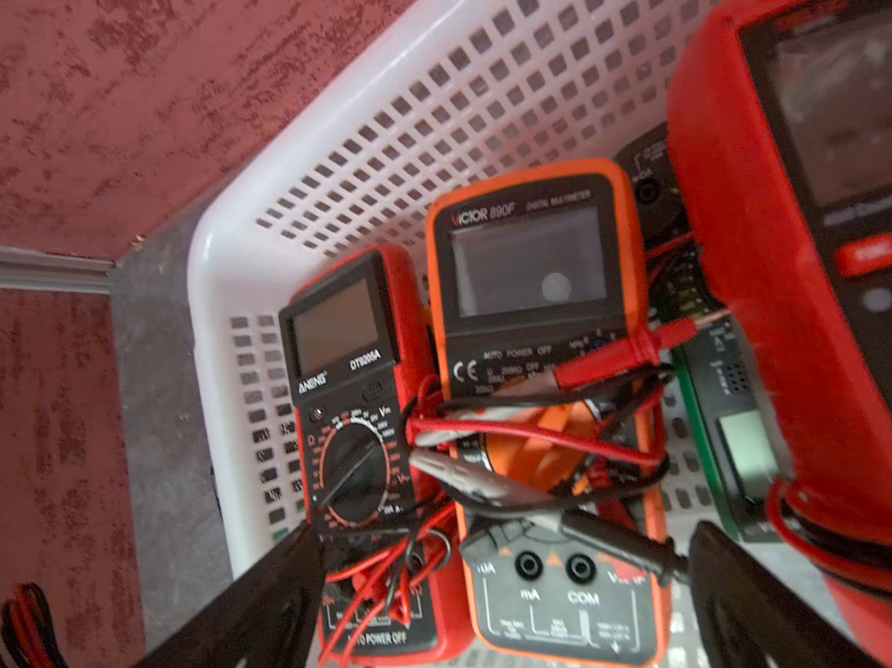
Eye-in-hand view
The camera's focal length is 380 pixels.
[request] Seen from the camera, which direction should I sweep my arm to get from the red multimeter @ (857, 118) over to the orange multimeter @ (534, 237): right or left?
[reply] left
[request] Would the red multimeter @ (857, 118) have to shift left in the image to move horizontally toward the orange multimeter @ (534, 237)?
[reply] yes
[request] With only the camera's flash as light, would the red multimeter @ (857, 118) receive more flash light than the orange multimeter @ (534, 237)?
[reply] yes
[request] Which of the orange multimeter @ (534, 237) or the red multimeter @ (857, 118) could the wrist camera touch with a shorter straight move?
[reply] the red multimeter
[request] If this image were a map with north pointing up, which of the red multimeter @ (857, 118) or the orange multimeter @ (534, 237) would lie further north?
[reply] the red multimeter
